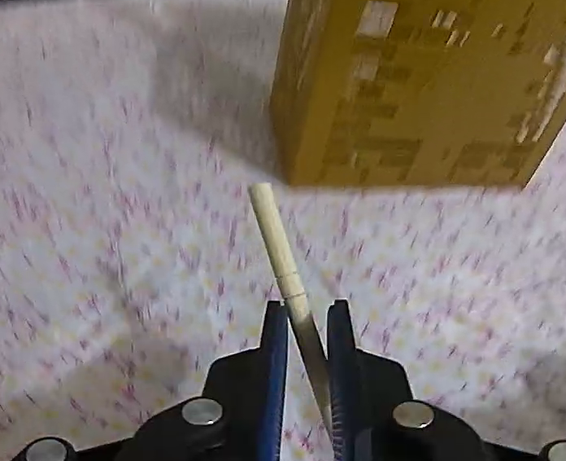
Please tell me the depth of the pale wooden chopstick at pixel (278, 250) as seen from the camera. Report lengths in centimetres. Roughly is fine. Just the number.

13

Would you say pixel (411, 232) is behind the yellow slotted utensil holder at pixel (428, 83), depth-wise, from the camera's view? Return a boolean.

true

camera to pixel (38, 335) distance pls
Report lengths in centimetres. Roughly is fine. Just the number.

18

